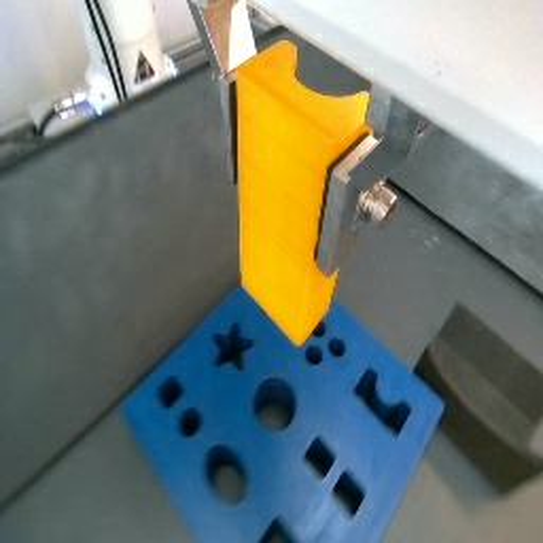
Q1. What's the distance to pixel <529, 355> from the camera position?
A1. Close to 40.8 centimeters.

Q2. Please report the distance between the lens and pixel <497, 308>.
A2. About 44.2 centimeters.

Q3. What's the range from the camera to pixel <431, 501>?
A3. 32.9 centimeters, roughly.

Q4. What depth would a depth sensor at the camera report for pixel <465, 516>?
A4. Pixel <465, 516> sits about 32.3 centimeters away.

